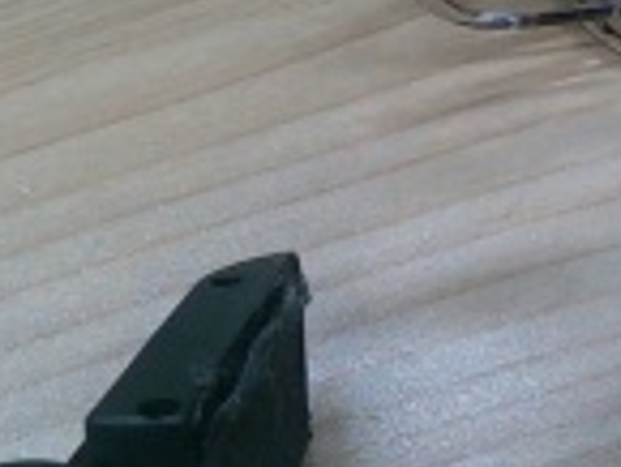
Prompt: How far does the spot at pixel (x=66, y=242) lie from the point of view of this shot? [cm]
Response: 12.7 cm

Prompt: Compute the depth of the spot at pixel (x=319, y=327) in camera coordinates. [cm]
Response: 11.5 cm

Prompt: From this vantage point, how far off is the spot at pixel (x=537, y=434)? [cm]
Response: 10.4 cm

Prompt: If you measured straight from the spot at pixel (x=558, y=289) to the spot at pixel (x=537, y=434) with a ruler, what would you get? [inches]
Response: 0.8 in

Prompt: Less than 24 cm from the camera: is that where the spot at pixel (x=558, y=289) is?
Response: yes

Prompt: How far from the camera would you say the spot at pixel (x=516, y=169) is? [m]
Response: 0.124 m

